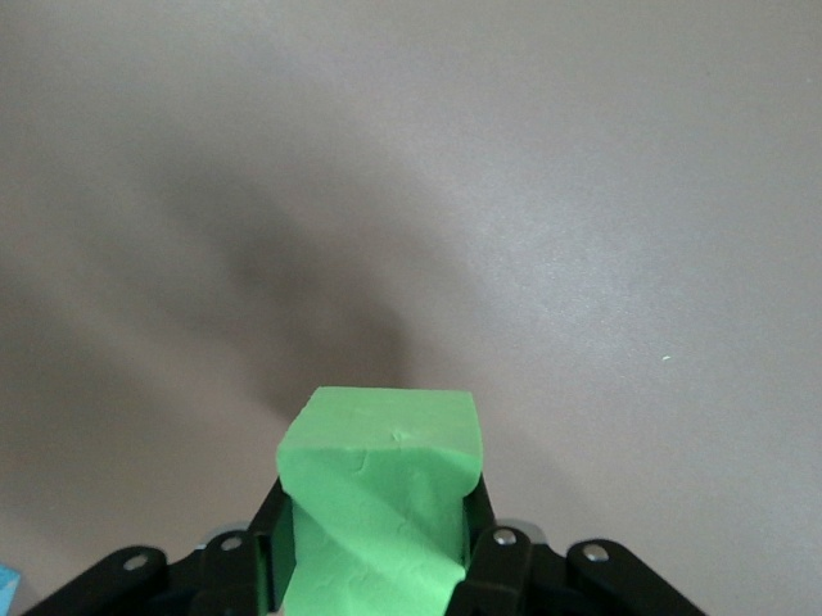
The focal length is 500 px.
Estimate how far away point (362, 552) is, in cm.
14.0
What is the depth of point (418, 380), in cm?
26.3
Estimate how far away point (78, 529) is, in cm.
28.8
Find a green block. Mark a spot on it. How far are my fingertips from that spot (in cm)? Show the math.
Where the fingertips would meet: at (381, 490), depth: about 16.4 cm
Green block: at (380, 465), depth: about 13.5 cm
Forward = object depth - fingertip depth = 13.5 - 16.4 = -2.9 cm
Right of the fingertips: about 0.2 cm
Down from the fingertips: about -1.8 cm
Straight-line distance = sqrt(forward^2 + right^2 + down^2) = sqrt((-2.9)^2 + 0.2^2 + (-1.8)^2) = 3.4 cm
